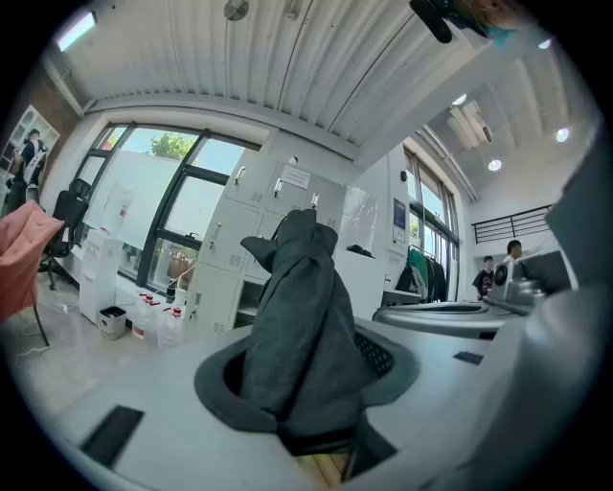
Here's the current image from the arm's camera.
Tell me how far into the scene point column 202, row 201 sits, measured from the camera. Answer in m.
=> 1.441 m
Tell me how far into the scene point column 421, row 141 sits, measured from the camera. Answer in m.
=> 3.062 m
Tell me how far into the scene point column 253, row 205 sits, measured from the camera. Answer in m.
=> 0.923 m
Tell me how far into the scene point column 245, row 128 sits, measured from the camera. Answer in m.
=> 1.504 m
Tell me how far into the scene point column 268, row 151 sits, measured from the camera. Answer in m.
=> 1.489 m
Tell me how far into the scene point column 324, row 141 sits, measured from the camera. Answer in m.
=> 1.686 m
